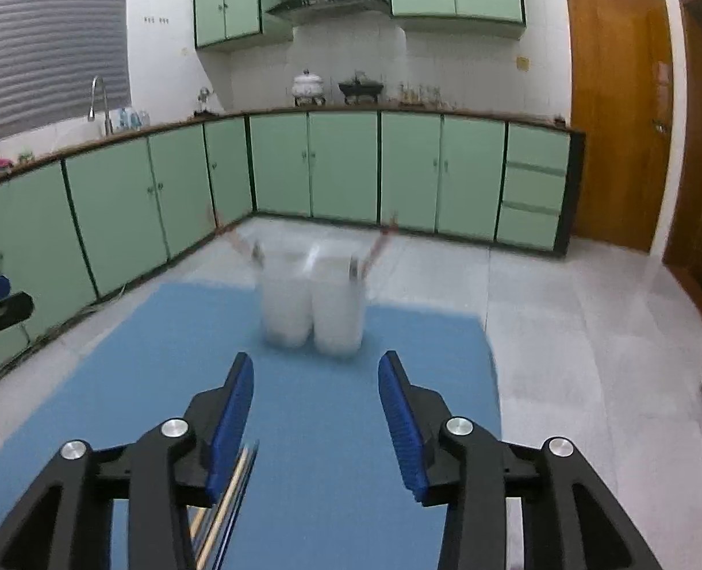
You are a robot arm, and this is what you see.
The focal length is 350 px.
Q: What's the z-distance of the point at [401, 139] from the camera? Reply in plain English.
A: From the lens, the point at [401, 139] is about 75.6 inches away.
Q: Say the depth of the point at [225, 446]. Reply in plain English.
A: The point at [225, 446] appears at a camera distance of 3.1 inches.
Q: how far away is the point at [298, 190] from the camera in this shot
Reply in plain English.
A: From the lens, the point at [298, 190] is about 91.6 inches away.
